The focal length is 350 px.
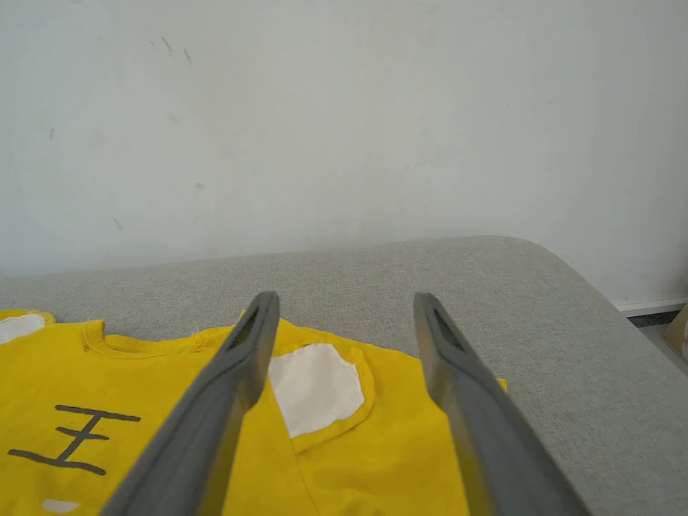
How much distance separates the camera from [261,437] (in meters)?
0.22

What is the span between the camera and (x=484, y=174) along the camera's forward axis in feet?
1.60

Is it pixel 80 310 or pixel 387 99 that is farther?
pixel 387 99

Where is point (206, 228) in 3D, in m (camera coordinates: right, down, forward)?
(-0.192, -0.041, 0.492)

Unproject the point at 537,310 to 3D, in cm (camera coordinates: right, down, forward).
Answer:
(17.8, 4.9, 32.3)

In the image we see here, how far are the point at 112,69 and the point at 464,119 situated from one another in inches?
15.74

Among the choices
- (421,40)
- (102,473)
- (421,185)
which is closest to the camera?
(102,473)

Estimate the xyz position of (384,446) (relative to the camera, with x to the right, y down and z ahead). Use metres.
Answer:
(0.024, 0.114, 0.212)

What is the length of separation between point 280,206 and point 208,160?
10.7cm

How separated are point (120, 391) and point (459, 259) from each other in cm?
33.2

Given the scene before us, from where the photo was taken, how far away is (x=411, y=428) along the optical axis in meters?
0.22

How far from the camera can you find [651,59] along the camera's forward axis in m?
0.42

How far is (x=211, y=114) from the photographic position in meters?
0.40

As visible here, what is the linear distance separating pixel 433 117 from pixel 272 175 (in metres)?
0.21

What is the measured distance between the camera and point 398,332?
0.973ft

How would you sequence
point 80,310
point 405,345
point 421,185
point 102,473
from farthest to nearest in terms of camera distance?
point 421,185
point 80,310
point 405,345
point 102,473

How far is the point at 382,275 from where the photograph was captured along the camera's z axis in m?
0.37

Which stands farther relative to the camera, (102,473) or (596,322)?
(596,322)

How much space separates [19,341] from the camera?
26.7 cm

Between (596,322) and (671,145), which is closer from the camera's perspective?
(596,322)

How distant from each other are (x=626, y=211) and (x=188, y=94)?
65.9 cm

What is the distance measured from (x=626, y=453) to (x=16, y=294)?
1.790 feet

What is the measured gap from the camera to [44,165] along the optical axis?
41.7cm
